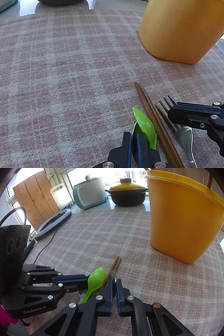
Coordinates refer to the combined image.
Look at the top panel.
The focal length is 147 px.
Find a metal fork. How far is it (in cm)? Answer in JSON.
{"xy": [182, 133], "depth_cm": 15.4}
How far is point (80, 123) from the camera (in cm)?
12.9
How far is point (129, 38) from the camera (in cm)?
23.5
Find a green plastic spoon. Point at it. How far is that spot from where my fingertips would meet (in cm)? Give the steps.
Where the fingertips would meet: pixel (132, 138), depth ≈ 13.1 cm
Green plastic spoon: pixel (146, 127), depth ≈ 12.8 cm
Ahead = object depth − fingertip depth = 12.8 − 13.1 = -0.3 cm
Right of the fingertips ≈ 1.2 cm
Down from the fingertips ≈ -1.1 cm
Total distance = √(ahead² + right² + down²) = √((-0.3)² + 1.2² + (-1.1)²) = 1.7 cm
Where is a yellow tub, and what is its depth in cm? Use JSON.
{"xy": [184, 18], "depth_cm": 16.0}
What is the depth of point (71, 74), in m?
0.16
